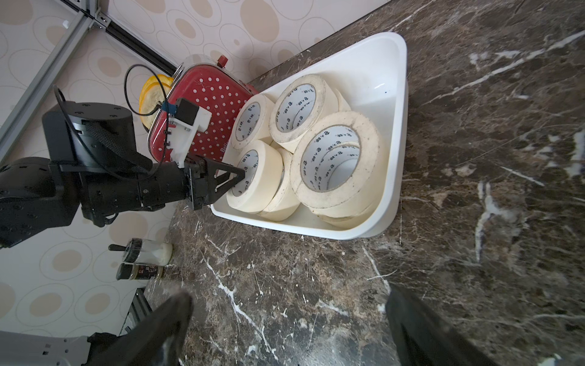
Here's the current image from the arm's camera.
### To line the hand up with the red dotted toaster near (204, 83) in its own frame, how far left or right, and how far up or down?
left by 18.3 cm, then up by 6.9 cm

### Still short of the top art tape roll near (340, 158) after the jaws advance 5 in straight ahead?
yep

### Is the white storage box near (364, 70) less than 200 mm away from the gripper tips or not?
nope

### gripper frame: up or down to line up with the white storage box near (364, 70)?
up

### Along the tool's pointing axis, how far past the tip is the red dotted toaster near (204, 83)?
about 39.5 cm

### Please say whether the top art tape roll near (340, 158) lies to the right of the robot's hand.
yep

